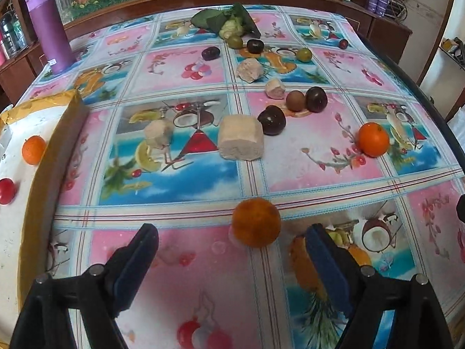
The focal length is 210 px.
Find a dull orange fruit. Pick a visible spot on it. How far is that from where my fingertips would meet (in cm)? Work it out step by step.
Where the fingertips would meet: pixel (230, 223), depth ≈ 13.1 cm
Dull orange fruit: pixel (256, 222), depth ≈ 12.7 cm
Ahead = object depth - fingertip depth = 12.7 - 13.1 = -0.4 cm
Right of the fingertips ≈ 1.5 cm
Down from the fingertips ≈ -0.2 cm
Distance = sqrt(ahead^2 + right^2 + down^2) = sqrt((-0.4)^2 + 1.5^2 + (-0.2)^2) = 1.6 cm
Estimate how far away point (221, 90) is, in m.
0.24
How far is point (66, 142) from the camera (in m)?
0.17
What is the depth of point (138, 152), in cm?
18.8
